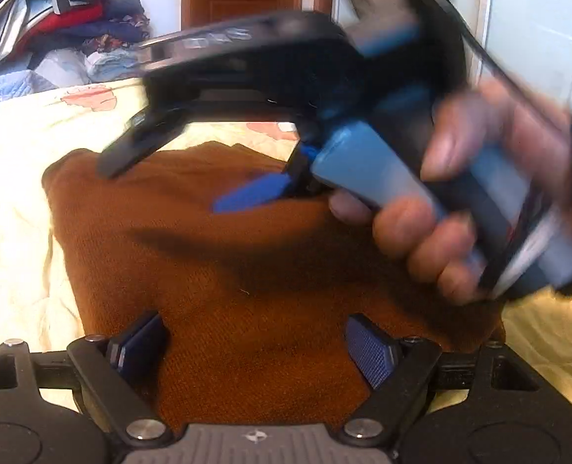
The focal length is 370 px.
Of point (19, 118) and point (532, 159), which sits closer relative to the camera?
point (532, 159)

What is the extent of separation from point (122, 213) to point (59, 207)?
54 mm

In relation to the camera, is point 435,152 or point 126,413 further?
point 435,152

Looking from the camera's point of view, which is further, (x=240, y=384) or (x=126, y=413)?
(x=240, y=384)

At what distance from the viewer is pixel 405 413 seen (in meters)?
0.07

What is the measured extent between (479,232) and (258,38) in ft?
0.34

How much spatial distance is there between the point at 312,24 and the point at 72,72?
6.267ft

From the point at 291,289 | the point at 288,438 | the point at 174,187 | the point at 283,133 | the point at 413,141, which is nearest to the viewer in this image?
the point at 288,438

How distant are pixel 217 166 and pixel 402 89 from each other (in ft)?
0.64

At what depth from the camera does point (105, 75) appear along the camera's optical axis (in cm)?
168.4

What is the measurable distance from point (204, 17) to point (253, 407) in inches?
100.45

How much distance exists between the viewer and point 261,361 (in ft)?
0.42

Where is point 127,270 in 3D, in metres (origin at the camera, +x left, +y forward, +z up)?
(0.071, 0.157, -0.018)

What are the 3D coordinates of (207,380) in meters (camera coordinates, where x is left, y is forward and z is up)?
(0.026, 0.119, -0.052)

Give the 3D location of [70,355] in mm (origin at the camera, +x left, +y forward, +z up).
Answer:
(56, 82, -33)

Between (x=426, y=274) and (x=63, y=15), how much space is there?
1.96m

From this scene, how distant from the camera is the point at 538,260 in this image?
112 millimetres

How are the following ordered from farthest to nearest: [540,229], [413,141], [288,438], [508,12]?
[508,12], [413,141], [540,229], [288,438]

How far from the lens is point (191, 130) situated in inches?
15.58

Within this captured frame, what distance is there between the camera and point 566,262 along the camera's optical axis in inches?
4.27

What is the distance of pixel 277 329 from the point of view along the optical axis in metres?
0.14

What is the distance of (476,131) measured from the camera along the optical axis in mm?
112

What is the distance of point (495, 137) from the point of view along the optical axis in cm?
11.7
